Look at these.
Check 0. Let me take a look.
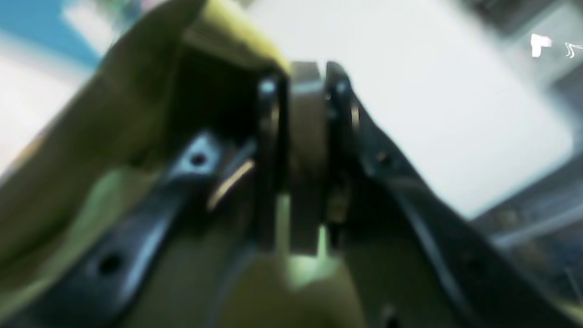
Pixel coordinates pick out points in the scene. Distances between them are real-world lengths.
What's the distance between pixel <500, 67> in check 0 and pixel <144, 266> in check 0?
0.643 m
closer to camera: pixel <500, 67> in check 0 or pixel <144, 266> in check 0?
Pixel <144, 266> in check 0
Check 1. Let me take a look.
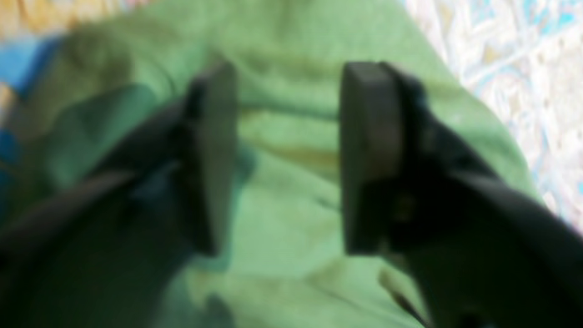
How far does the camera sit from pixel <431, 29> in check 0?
0.542 m
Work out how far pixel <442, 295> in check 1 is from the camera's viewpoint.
0.086 m
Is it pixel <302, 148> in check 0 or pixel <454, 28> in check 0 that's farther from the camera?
Pixel <454, 28> in check 0
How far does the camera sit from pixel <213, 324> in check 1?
0.183 m
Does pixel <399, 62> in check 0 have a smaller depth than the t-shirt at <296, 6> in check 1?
No
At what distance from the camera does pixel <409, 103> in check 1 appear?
0.093 m
